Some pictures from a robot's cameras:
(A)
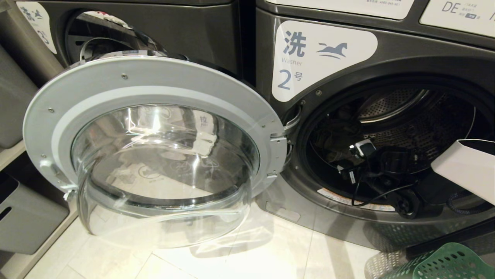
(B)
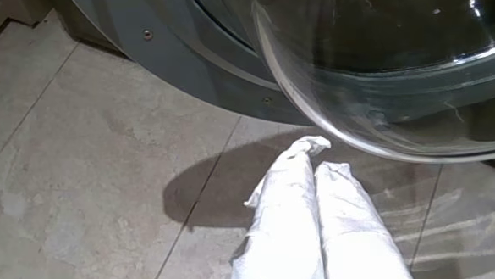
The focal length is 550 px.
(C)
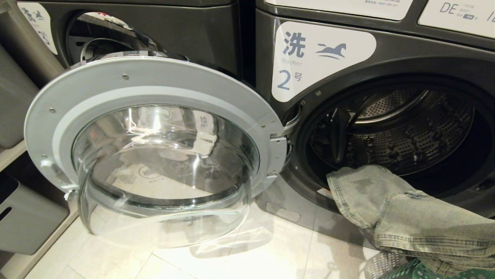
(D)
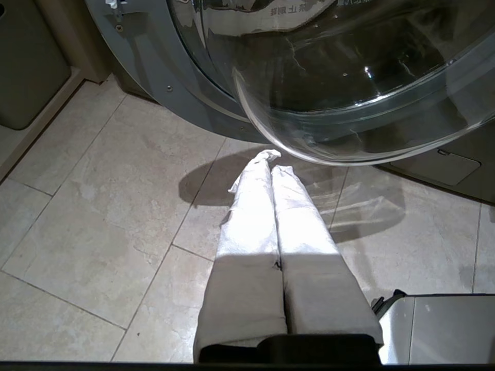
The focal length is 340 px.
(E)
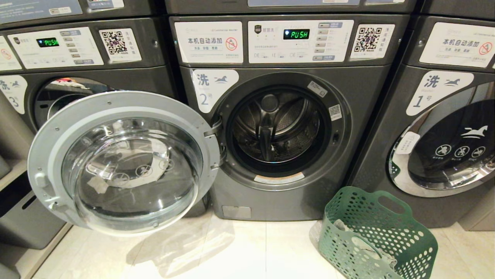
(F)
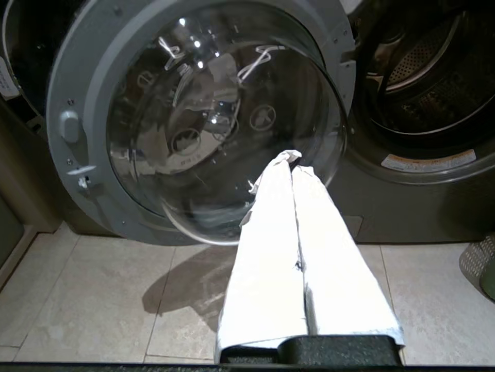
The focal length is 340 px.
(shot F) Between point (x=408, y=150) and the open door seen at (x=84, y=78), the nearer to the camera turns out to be the open door seen at (x=84, y=78).
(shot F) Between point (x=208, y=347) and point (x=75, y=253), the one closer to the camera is point (x=208, y=347).
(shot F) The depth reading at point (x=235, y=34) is 46.9 cm.
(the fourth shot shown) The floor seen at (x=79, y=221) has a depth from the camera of 84.7 cm.
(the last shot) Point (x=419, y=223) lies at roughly 99.5 cm from the camera.
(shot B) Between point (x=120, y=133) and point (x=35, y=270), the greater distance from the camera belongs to point (x=120, y=133).
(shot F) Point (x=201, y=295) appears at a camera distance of 100.3 cm.
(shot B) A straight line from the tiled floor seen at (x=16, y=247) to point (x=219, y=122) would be 38.9 cm long.
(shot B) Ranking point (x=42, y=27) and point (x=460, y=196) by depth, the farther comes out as point (x=42, y=27).
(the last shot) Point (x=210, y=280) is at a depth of 103.7 cm.
